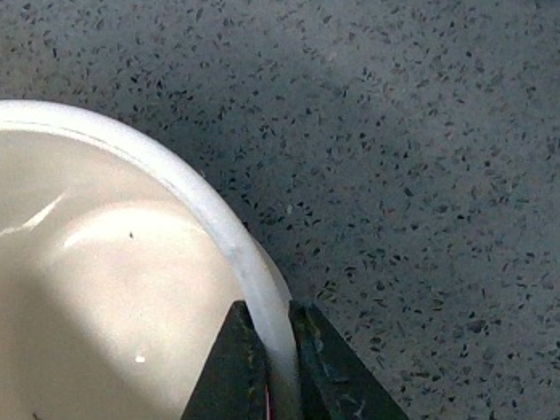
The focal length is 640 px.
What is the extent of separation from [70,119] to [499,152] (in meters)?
0.154

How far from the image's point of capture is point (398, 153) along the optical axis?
0.692 feet

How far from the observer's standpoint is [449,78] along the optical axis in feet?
0.710

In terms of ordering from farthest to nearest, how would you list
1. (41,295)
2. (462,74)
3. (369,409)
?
1. (462,74)
2. (41,295)
3. (369,409)

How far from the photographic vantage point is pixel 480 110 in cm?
21.4

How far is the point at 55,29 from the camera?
223 millimetres

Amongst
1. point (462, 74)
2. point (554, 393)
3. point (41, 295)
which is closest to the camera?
point (41, 295)

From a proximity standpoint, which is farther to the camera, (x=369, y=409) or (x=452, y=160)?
(x=452, y=160)

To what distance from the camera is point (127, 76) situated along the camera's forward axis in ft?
0.718

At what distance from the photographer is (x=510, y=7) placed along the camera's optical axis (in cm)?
22.2

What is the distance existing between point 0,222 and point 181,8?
0.116 m

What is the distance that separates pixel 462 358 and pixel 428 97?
0.269 ft

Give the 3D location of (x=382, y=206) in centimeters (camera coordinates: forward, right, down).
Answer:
(20.7, 3.1, -0.1)

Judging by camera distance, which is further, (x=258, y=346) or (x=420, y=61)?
(x=420, y=61)

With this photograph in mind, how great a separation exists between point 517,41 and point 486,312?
9.0cm

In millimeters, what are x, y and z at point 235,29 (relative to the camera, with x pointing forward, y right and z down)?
(222, -16, -63)

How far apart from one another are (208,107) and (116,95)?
0.033 metres

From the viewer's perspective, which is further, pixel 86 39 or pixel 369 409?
pixel 86 39

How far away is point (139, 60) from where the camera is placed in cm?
22.0

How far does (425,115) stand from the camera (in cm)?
21.4

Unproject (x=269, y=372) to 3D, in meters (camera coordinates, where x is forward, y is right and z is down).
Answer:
(0.090, -0.002, 0.022)

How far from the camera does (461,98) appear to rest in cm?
21.5

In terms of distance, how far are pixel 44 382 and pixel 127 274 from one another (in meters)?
0.035
